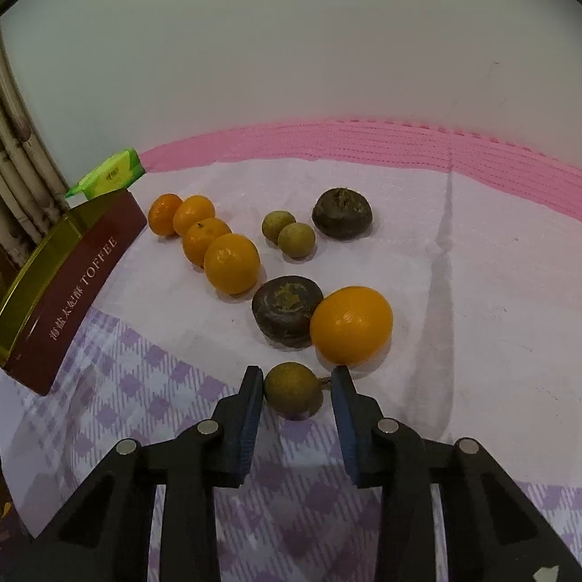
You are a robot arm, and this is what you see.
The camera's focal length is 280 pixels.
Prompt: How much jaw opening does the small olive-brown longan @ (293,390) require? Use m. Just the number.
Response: 0.028

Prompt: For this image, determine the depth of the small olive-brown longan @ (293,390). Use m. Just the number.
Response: 0.112

